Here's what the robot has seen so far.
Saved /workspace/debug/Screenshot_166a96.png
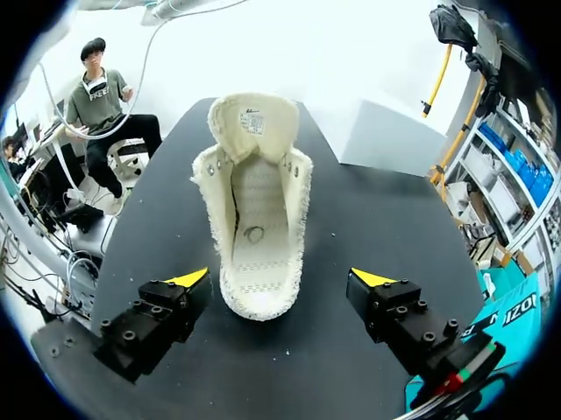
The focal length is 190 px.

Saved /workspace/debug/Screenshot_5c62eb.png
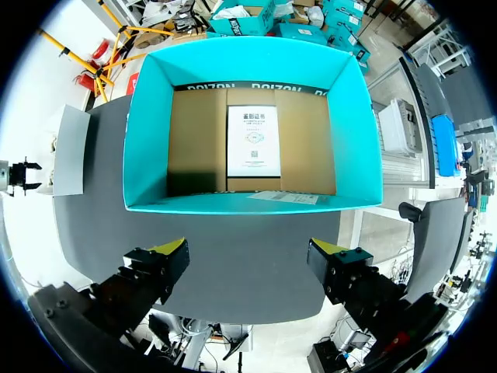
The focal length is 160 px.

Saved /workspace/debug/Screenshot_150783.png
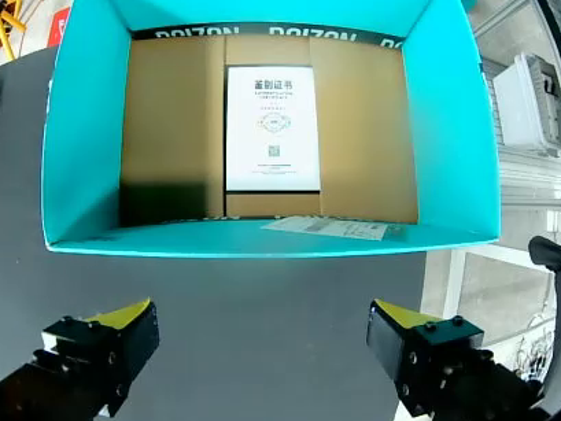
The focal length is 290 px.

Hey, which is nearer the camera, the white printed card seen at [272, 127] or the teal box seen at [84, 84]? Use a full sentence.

Comparing the white printed card seen at [272, 127] with the teal box seen at [84, 84], the nearer to the camera is the teal box.

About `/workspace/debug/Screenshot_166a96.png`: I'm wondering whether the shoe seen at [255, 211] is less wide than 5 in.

yep

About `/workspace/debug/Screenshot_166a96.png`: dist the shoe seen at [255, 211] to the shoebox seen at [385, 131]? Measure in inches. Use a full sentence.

The 3D distance between the shoe seen at [255, 211] and the shoebox seen at [385, 131] comes to 11.3 in.

